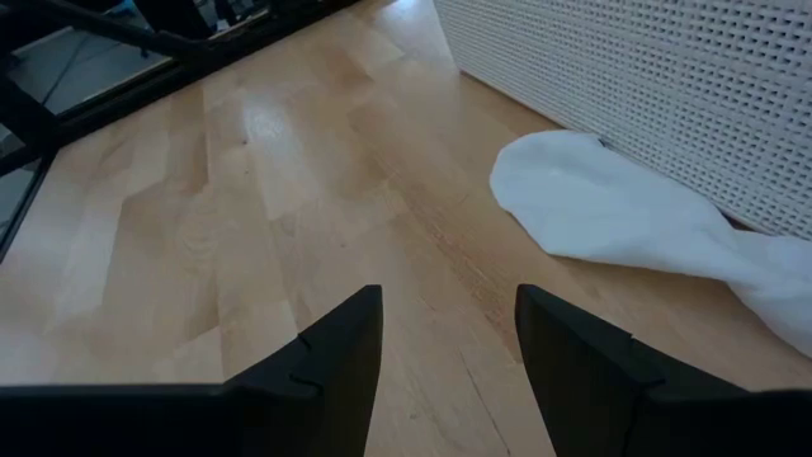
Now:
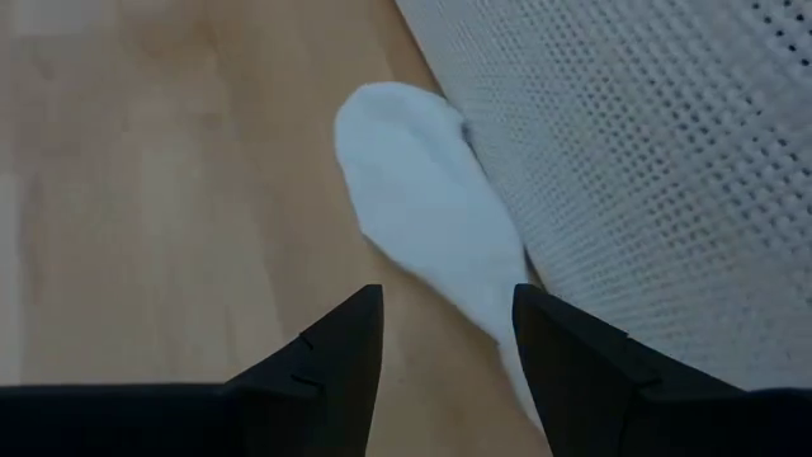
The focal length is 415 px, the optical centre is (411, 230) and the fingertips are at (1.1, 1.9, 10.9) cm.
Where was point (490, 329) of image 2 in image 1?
[711, 273]
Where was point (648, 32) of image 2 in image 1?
out of view
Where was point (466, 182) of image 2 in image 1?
[625, 177]
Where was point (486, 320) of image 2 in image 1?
[706, 268]
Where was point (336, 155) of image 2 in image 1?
[501, 206]
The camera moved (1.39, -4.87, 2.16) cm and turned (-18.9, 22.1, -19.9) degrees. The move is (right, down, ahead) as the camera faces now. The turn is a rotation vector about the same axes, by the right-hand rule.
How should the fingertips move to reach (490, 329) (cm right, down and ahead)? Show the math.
Match in image 1: (711, 273)
Lens distortion: small
With the camera's turn undone = (711, 273) rotated by (18.9, -22.1, 19.9) degrees = (508, 198)
Shift in y = 198 − 329 = -131 px
Pixels from centre = 198 − 230 = -32 px
Depth = (focal length × move down − pixels from centre × move ahead) / shift = (415 × (-4.87) − (-32) × 2.16) / (-131) = (-2021.05 − (-69.12)) / (-131) = -1951.93 / (-131) = 14.9 cm
Right of the camera = (x − centre x) × depth / focal length = (490 − 411) × 14.9 / 415 = 2.8 cm
Down from the camera = (y − centre y) × depth / focal length = (329 − 230) × 14.9 / 415 = 3.6 cm
Offset = (right, down, depth) − fingertips = (2.8, 3.6, 14.9) − (1.1, 1.9, 10.9) = (1.7, 1.7, 4.0) cm
Would closing now pinch that exact spot? no
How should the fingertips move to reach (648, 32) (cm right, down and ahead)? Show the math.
Match in image 1: out of view, so can't triangulate
Depth ≈ 11.3 cm
Right of the camera ≈ 6.6 cm
Down from the camera ≈ -5.5 cm
Offset = (right, down, depth) − fingertips = (6.6, -5.5, 11.3) − (1.1, 1.9, 10.9) = (5.5, -7.4, 0.4) cm
Would closing now pinch that exact spot? no
